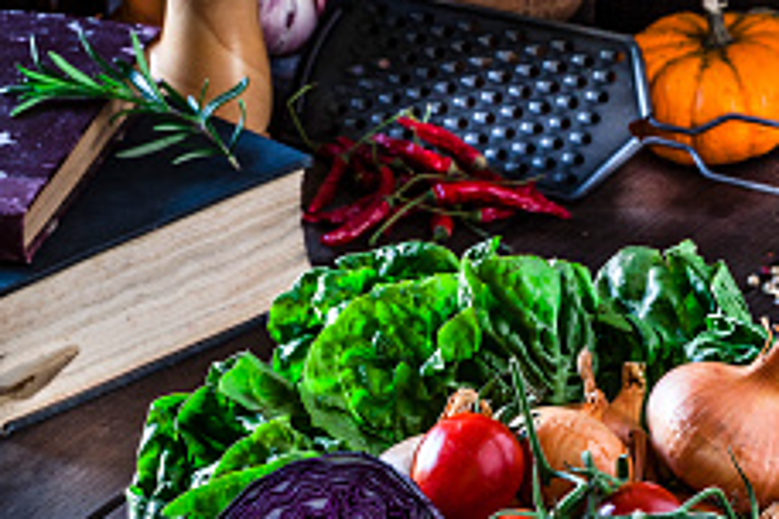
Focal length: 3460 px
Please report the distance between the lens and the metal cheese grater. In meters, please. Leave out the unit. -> 1.52
